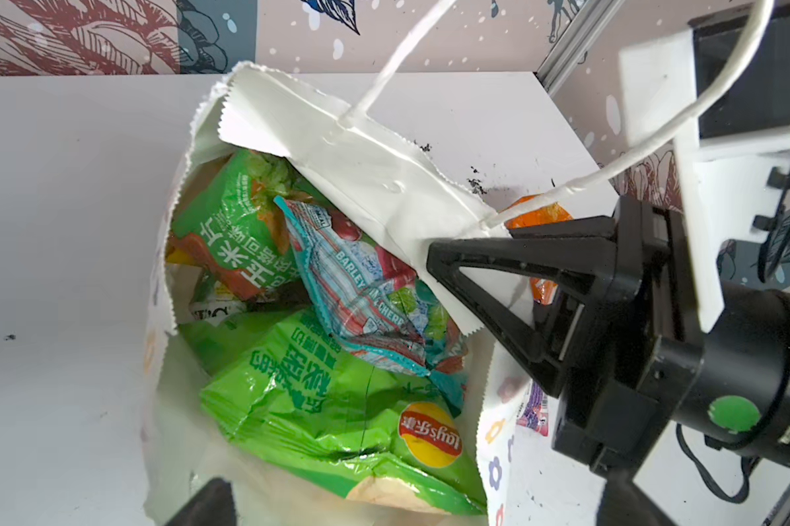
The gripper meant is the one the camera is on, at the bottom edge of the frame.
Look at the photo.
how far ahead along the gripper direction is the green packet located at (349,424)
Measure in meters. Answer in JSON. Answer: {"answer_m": 0.100}
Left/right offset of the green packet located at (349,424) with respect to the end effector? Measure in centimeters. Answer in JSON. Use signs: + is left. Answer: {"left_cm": 3.1}
